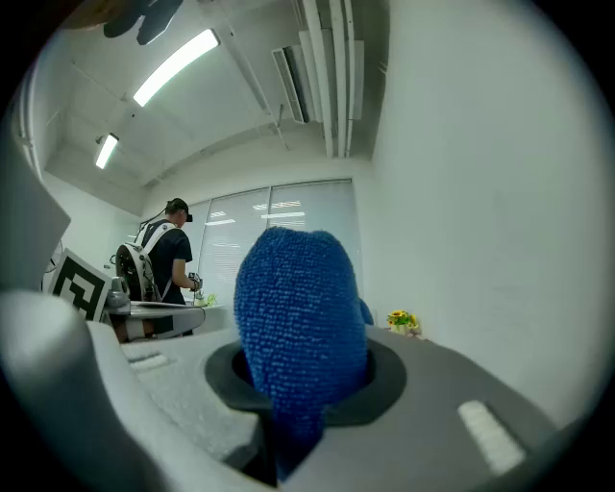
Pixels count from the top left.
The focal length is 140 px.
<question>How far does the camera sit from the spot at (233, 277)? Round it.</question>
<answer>Looks like 1.6 metres.</answer>
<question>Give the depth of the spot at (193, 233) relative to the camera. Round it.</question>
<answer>About 1.9 metres.</answer>
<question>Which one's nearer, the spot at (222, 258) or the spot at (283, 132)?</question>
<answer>The spot at (222, 258) is the nearer one.</answer>
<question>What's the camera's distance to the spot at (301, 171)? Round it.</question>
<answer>It's 1.8 metres away.</answer>
